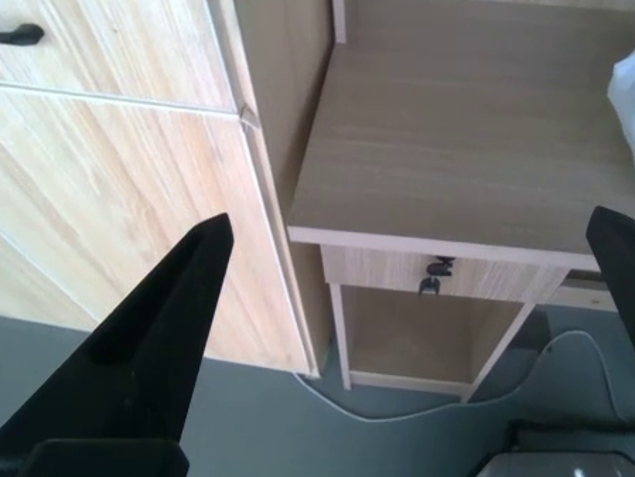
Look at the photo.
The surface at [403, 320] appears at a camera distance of 106.5 cm.
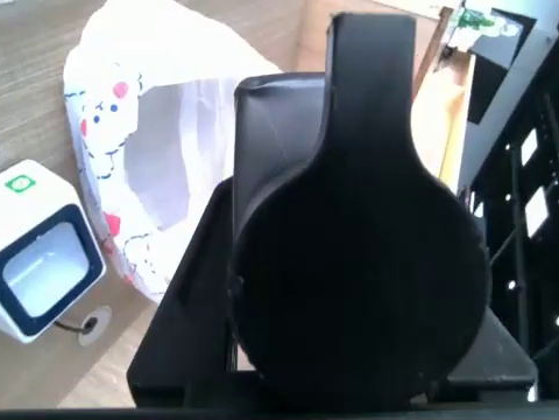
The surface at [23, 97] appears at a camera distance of 28.8 cm.
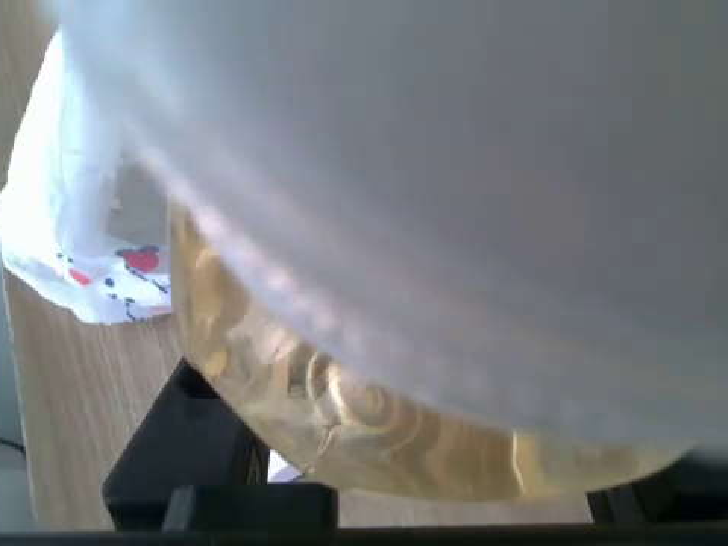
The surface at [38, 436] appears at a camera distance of 29.8 cm.
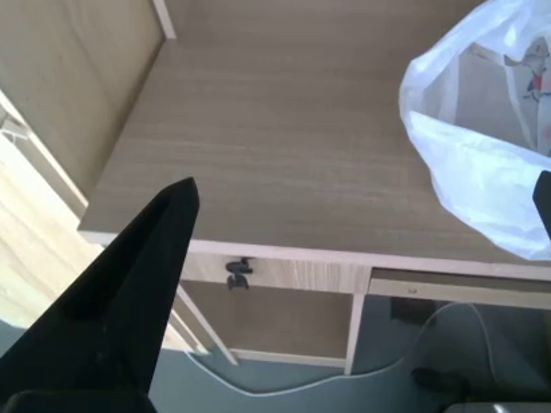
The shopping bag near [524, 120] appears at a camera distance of 52.6 cm.
